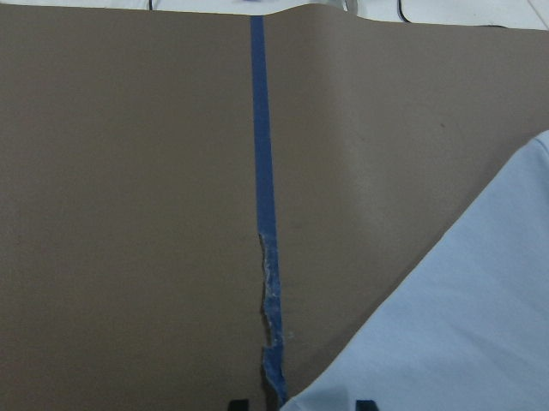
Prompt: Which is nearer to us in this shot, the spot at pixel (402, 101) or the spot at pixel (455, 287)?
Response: The spot at pixel (455, 287) is closer.

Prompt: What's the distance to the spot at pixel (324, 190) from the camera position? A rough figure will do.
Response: Looks like 23 cm.

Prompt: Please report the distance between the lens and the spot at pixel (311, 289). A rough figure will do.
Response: 20 cm or so.

